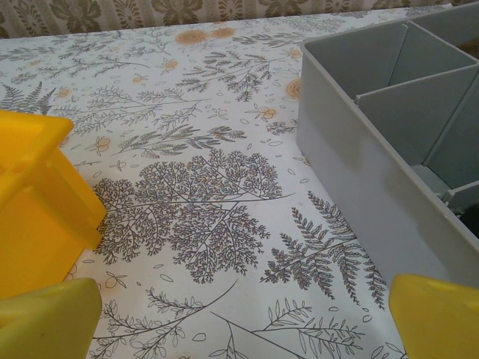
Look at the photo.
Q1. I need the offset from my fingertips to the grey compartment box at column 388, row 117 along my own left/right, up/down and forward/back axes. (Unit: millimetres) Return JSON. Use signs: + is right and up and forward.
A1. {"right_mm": 79, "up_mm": 35, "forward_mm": 87}

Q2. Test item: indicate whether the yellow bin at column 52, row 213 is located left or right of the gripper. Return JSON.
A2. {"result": "left"}

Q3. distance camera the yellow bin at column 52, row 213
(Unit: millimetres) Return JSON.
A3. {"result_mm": 149}

